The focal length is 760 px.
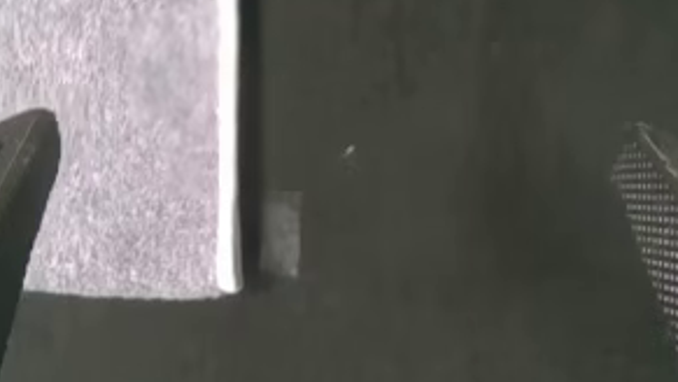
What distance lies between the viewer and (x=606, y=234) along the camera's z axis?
25.0 cm

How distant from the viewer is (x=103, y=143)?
25.6cm

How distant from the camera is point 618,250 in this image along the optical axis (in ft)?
0.823

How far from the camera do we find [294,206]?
260mm

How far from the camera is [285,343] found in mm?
275

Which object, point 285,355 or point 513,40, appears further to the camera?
point 285,355

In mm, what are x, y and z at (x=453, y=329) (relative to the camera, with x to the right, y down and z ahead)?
(39, 47, 265)

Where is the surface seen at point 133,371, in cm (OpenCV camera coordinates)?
(-7.9, 7.0, 28.7)

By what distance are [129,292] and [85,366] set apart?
4.5 centimetres

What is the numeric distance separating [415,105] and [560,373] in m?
0.104

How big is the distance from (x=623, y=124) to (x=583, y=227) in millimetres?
35

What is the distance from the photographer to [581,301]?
0.257 m

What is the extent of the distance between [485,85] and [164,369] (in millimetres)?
157

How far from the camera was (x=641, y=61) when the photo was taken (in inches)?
9.23

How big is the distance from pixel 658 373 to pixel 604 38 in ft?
0.370

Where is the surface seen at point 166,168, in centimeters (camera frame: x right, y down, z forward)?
(-5.9, -0.8, 25.6)

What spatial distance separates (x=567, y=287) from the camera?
0.256m

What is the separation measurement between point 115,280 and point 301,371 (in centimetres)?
7.5

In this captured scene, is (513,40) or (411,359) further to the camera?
(411,359)

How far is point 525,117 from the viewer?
0.243 m
